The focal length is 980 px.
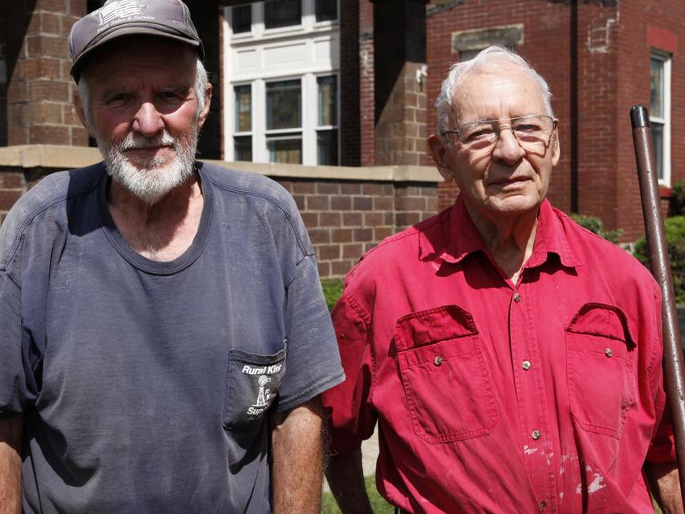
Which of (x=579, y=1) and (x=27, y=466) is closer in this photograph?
(x=27, y=466)

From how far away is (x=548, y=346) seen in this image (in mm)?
2440

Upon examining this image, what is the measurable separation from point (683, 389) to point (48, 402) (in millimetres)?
1566

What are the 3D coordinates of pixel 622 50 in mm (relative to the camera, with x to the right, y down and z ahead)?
(4319, -3184, 15120)

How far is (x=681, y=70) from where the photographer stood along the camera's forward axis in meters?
17.1

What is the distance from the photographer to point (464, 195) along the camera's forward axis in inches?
105

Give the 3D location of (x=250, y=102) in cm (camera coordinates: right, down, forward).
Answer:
(-186, -312, 1976)

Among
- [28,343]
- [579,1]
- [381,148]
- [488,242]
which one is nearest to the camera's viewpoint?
[28,343]

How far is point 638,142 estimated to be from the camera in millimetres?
2671

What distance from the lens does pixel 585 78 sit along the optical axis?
50.2ft

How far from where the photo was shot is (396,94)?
10.6m

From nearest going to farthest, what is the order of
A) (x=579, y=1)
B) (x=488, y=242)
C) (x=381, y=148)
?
(x=488, y=242) < (x=381, y=148) < (x=579, y=1)

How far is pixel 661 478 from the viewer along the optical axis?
8.92 feet

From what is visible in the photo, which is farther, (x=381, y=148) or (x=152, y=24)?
(x=381, y=148)

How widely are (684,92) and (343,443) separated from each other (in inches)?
634

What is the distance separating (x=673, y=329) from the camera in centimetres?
256

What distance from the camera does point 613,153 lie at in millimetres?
15021

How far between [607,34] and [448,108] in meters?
13.3

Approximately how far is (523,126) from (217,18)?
32.9 feet

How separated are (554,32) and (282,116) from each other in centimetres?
589

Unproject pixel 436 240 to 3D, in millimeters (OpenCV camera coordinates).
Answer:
(256, -44, 2676)

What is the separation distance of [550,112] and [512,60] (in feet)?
0.58
